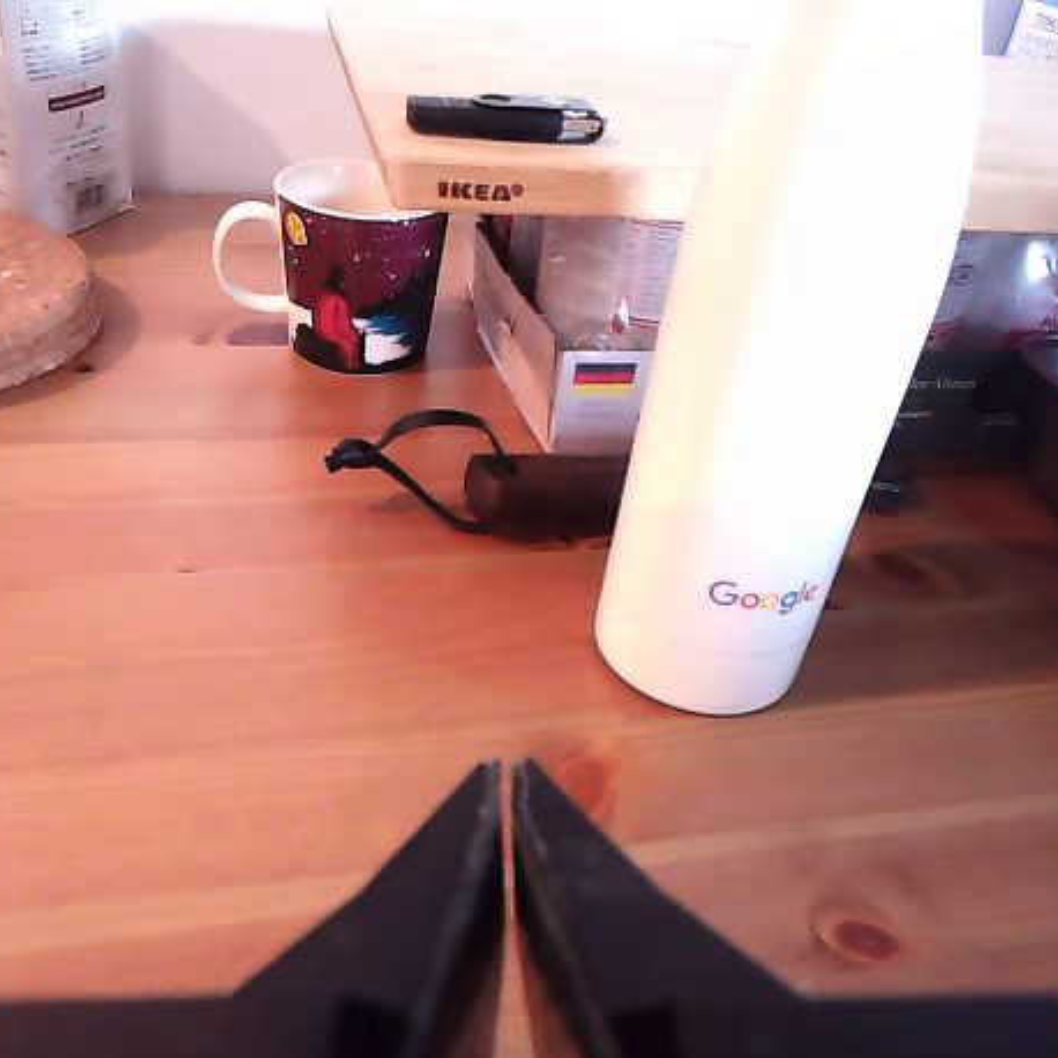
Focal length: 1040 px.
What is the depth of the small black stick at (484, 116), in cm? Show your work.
True size ≈ 7.0 cm
Opposite edges: (407, 113), (603, 122)
Size in the image = √((603 - 407)² + (122 - 113)²) = 196 px
Depth = focal length × true size / size in the image = 1040 × 7.0 / 196 = 37.1 cm
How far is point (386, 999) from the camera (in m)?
0.077
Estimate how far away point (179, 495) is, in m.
0.419
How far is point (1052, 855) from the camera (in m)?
0.312
